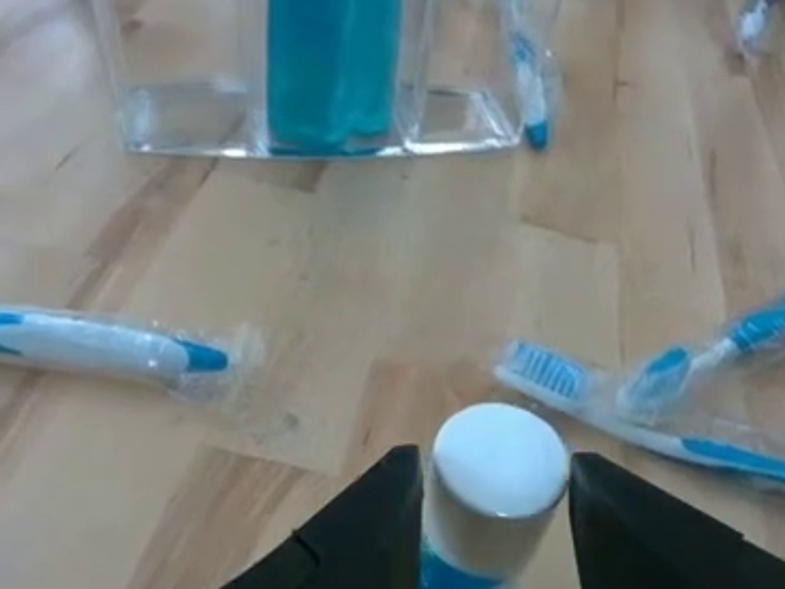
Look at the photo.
1. Which of the blue-and-white toothbrush at (x=535, y=371) and the white cap is at the front, depth-wise?
The white cap
2. Length of the white cap (longest side)?
~28 millimeters
3. Give your best guess for how wide the white cap is.
~20 millimeters
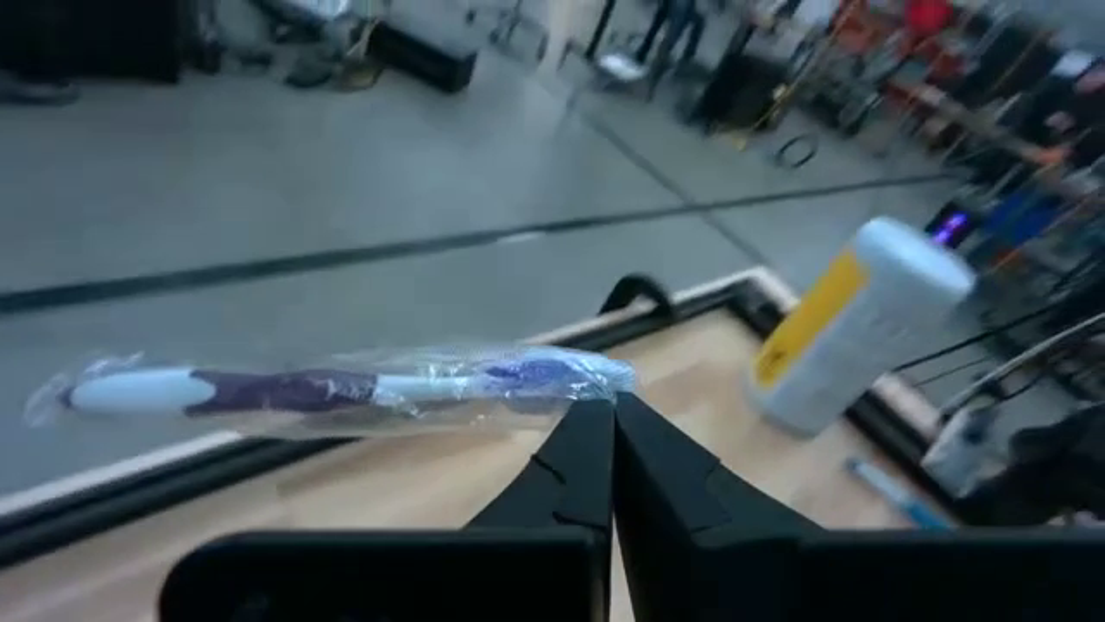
4. Which of the tall white cylinder and the toothbrush at (x=884, y=484) is at the front, depth-wise?
The tall white cylinder
5. Length of the tall white cylinder (longest side)?
~227 millimeters
6. Give your best guess for how wide the tall white cylinder is.
~103 millimeters
